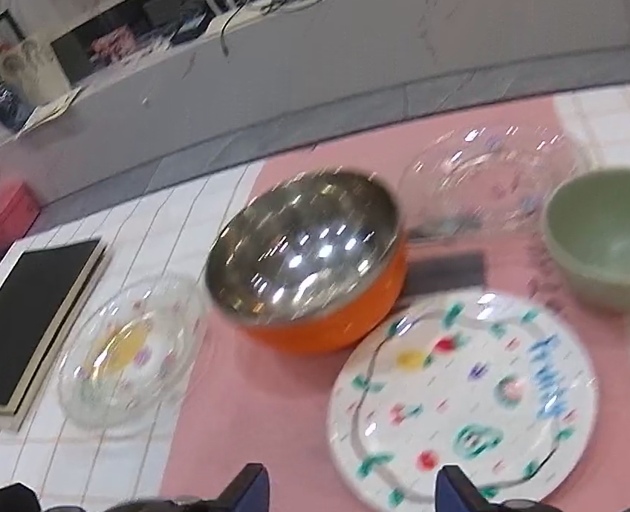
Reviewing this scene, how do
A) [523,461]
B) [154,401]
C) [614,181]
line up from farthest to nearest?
[154,401]
[614,181]
[523,461]

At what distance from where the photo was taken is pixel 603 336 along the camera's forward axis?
0.922 feet

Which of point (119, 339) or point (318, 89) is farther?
point (318, 89)

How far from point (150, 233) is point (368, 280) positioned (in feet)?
1.06

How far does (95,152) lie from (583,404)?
5.622ft

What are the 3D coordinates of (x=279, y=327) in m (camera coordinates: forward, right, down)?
(0.294, -0.019, 0.037)

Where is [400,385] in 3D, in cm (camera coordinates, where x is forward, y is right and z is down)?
(30.3, 4.8, 7.2)

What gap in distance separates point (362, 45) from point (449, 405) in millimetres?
1261

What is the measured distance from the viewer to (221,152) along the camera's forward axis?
1.54m

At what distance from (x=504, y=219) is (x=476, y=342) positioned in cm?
11.0

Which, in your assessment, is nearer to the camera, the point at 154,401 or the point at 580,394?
the point at 580,394

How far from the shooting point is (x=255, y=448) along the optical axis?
317 mm

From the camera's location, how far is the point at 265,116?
154.7 centimetres

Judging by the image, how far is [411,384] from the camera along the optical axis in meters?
0.30

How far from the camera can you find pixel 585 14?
120.9cm

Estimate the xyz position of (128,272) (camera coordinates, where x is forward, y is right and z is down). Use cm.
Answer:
(51.5, -17.8, 1.2)

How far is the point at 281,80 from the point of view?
1.47 metres

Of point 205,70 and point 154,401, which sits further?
point 205,70

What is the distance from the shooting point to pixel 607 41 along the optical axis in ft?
4.07

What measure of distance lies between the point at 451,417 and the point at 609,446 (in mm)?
85

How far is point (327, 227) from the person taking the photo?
1.171ft

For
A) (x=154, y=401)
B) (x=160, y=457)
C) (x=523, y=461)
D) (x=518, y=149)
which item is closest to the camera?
(x=523, y=461)
